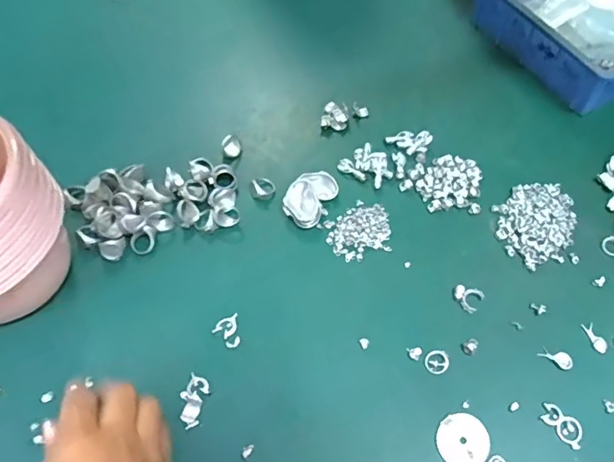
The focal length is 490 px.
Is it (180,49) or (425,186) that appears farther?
(180,49)

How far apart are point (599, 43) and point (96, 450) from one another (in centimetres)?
65.2

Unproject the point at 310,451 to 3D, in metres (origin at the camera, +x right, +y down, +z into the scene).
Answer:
(0.004, 0.176, 0.393)

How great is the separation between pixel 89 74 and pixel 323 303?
18.64 inches

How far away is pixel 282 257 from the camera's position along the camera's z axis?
0.494 metres

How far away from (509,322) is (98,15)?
0.672m

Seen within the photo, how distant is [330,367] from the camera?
430 mm

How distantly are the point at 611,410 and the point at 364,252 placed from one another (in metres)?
0.263

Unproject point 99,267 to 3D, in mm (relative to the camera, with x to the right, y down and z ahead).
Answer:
(-190, 36, 500)

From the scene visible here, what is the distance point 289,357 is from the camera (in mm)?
440

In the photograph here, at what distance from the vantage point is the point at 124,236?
1.657ft

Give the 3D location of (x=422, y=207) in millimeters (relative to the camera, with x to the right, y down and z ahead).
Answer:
(124, -24, 513)

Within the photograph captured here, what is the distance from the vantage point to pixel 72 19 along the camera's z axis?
2.411 ft

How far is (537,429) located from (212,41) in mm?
651

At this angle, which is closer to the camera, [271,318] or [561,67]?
[271,318]

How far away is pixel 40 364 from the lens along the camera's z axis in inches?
17.87

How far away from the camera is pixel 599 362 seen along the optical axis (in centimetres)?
41.1

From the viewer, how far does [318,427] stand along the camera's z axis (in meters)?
0.403

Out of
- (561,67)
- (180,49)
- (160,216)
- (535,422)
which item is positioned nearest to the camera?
(535,422)

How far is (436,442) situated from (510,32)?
510 millimetres

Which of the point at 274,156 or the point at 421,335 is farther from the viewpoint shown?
the point at 274,156

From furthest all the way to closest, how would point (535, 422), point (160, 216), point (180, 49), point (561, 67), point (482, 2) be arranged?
1. point (180, 49)
2. point (482, 2)
3. point (561, 67)
4. point (160, 216)
5. point (535, 422)

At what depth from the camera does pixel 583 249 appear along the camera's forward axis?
0.473 m
